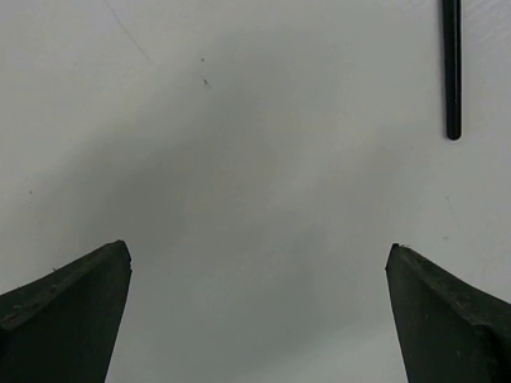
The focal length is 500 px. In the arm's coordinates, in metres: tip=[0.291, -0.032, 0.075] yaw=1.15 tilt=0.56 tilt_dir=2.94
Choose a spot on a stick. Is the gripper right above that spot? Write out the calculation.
Stick: at (449, 17)
Going straight down, the gripper lands at: (284, 184)
Gap right in the picture: about 0.062 m
Gap up in the picture: about 0.068 m
Picture right, in the arm's axes = (cos(yaw), sin(yaw)) = (cos(1.15), sin(1.15)) = (0.408, 0.913)
Picture up, in the arm's axes = (-sin(yaw), cos(yaw)) = (-0.913, 0.408)
Move = gap right * picture right + gap up * picture up = 0.062 * (0.408, 0.913) + 0.068 * (-0.913, 0.408) = (-0.037, 0.084) m
New position = tip + move = (0.291, -0.032) + (-0.037, 0.084) = (0.254, 0.052) m
Length of the move = sqrt((-0.037)^2 + 0.084^2) = 0.092 m
Lined up (within 0.02 m)? 0.092 >= 0.02, so no
